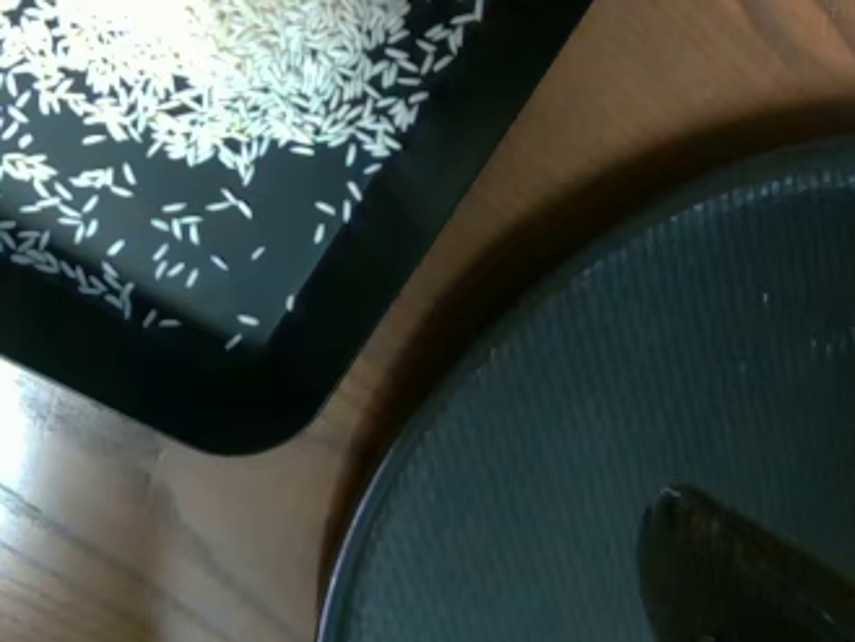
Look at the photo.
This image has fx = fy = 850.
Checking alignment with the black tray near (224, 398): does the arm go left or right?
left
What's the approach distance from the fingertips to the black tray near (224, 398)? Measure in cm.
13.2 centimeters
